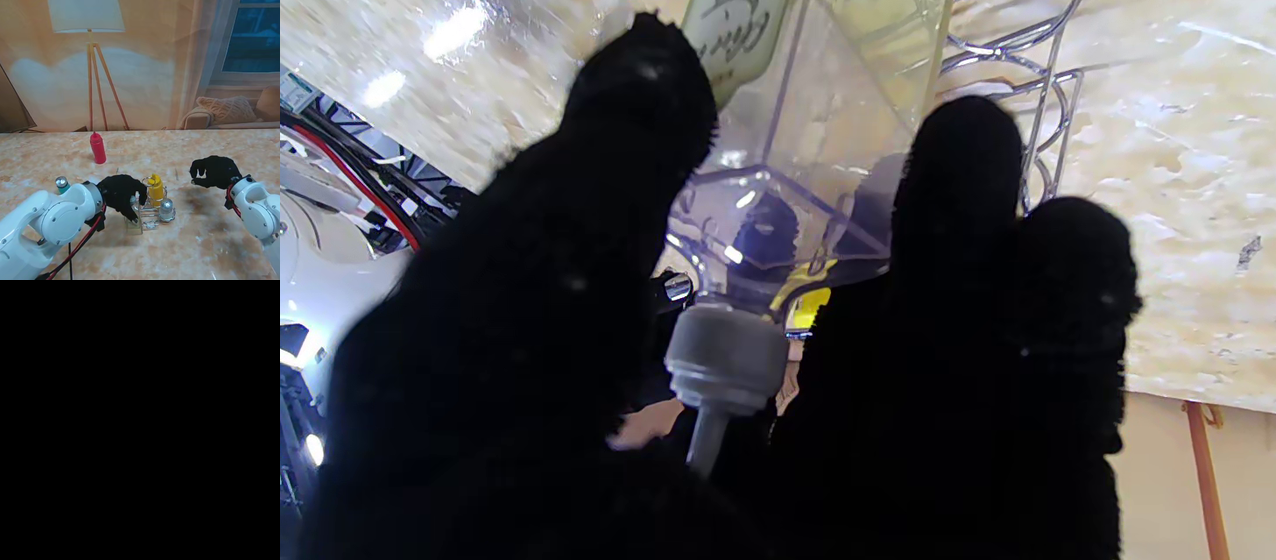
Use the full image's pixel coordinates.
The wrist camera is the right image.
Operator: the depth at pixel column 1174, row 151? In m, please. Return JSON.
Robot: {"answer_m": 0.22}
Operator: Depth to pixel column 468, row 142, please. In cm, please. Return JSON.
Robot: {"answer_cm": 58}
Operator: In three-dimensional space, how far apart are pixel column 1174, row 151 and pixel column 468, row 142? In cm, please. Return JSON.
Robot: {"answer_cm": 67}
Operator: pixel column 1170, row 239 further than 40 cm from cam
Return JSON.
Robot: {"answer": false}
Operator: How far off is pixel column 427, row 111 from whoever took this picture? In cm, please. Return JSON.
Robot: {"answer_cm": 54}
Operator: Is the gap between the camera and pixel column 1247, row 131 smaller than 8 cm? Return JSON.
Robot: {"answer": false}
